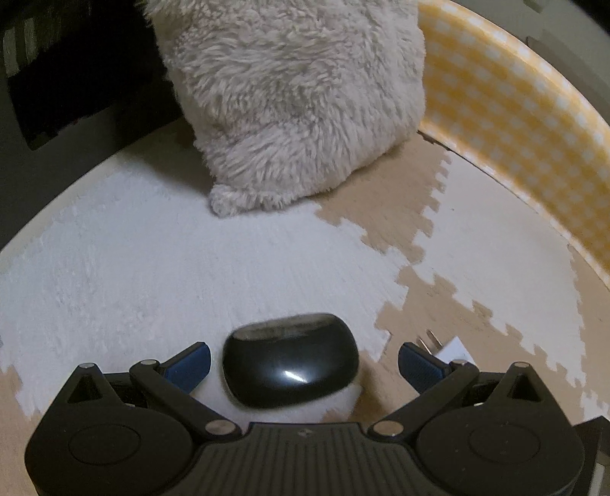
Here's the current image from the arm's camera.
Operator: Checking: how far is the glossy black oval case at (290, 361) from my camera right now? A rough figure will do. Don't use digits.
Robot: fifteen centimetres
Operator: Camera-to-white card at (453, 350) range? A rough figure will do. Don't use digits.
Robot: seventeen centimetres
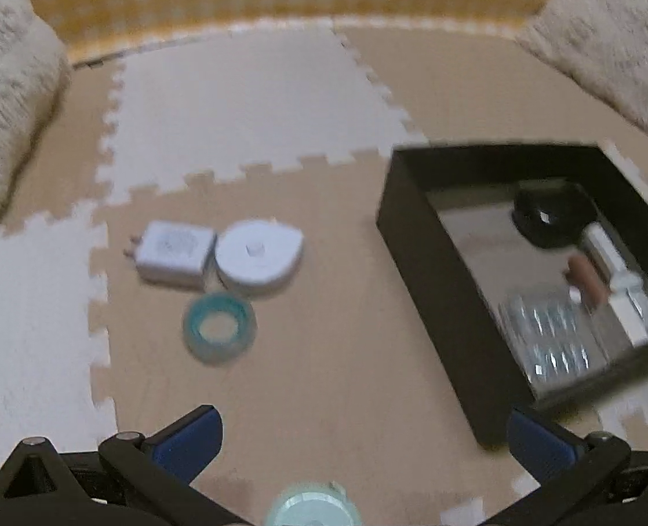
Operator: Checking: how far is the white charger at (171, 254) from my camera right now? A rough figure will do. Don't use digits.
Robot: twenty-six centimetres
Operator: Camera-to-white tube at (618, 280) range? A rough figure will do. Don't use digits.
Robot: twenty-eight centimetres
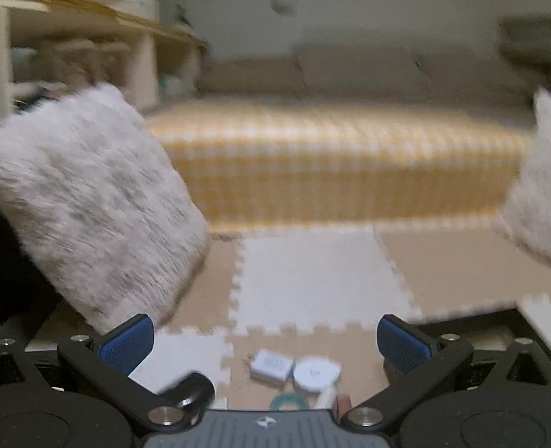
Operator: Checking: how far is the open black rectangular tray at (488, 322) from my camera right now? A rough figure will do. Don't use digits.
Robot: thirty-seven centimetres
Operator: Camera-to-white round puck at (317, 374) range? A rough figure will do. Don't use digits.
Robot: thirty-seven centimetres
